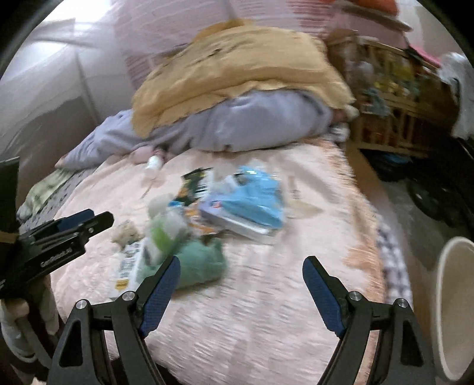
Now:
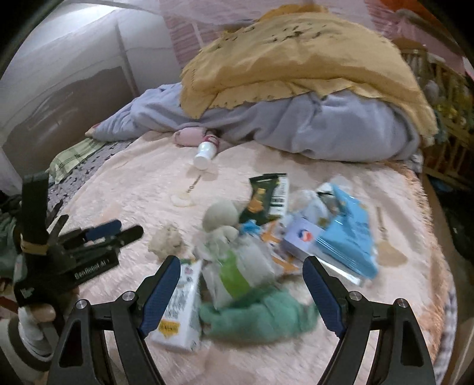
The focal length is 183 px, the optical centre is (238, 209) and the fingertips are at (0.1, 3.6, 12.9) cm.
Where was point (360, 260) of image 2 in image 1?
[262, 213]
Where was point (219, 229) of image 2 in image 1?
[158, 214]
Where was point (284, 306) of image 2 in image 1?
[196, 250]
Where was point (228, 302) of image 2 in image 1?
[160, 257]
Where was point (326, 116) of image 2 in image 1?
[235, 114]
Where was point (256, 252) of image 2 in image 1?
[172, 216]
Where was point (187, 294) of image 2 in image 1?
[135, 260]
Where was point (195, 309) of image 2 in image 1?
[139, 269]
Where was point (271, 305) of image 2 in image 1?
[187, 252]
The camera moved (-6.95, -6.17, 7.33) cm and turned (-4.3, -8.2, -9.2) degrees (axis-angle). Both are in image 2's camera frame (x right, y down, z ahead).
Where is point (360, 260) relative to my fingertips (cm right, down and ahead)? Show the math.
Same point in image 1: (262, 213)
Lens distortion: too large to triangulate
Depth by eye ≈ 16.2 cm
Right of the camera ≈ 13.4 cm
Down from the camera ≈ 5.5 cm
Offset = (right, down, depth) − fingertips = (13.4, 5.5, 16.2) − (0.1, 3.6, 12.9) = (13.3, 1.9, 3.3) cm
Is that point where the fingertips would close? no
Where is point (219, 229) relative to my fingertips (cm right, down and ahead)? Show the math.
Same point in image 1: (158, 214)
Lens distortion: small
Without the rotation = (158, 214) rotated by (4.3, 8.2, 9.2) degrees = (189, 190)
Parallax in y = 190 − 229 = -39 px
Pixels from centre = 190 − 209 = -19 px
Depth = (focal length × move down − pixels from centre × move ahead) / parallax = (183 × (-6.17) − (-19) × 7.33) / (-39) = (-1129.11 − (-139.27)) / (-39) = -989.84 / (-39) = 25.4 cm
Right of the camera = (x − centre x) × depth / focal length = (219 − 238) × 25.4 / 183 = -2.6 cm
Down from the camera = (y − centre y) × depth / focal length = (229 − 209) × 25.4 / 183 = 2.8 cm
Offset = (right, down, depth) − fingertips = (-2.6, 2.8, 25.4) − (0.1, 3.6, 12.9) = (-2.7, -0.8, 12.5) cm
Is that point where the fingertips would close? no
